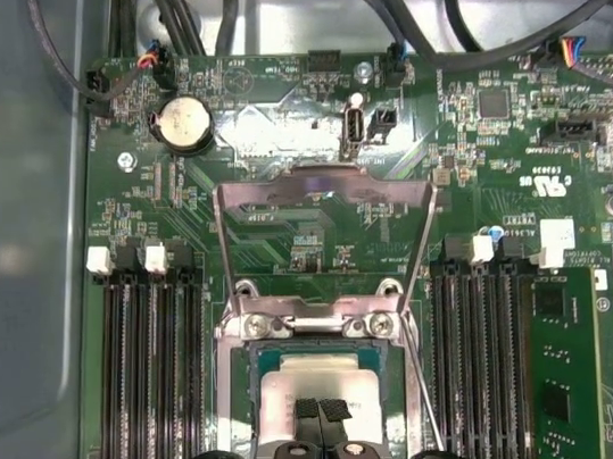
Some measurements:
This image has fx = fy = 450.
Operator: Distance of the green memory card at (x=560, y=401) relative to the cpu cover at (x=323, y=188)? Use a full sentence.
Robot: Between the cpu cover at (x=323, y=188) and the green memory card at (x=560, y=401), the distance is 0.110 m.
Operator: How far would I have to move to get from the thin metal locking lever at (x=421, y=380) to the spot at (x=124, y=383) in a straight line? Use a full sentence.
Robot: The actual distance between the thin metal locking lever at (x=421, y=380) and the spot at (x=124, y=383) is close to 0.111 m.
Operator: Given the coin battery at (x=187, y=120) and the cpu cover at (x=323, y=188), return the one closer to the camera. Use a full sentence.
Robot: In the depth comparison of the coin battery at (x=187, y=120) and the cpu cover at (x=323, y=188), the closer one is the cpu cover.
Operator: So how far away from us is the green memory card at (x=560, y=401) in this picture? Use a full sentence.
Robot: Measured from the camera, the green memory card at (x=560, y=401) is 0.150 m away.
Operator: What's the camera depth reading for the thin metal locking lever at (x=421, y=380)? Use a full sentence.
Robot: The z-distance from the camera to the thin metal locking lever at (x=421, y=380) is 0.168 m.
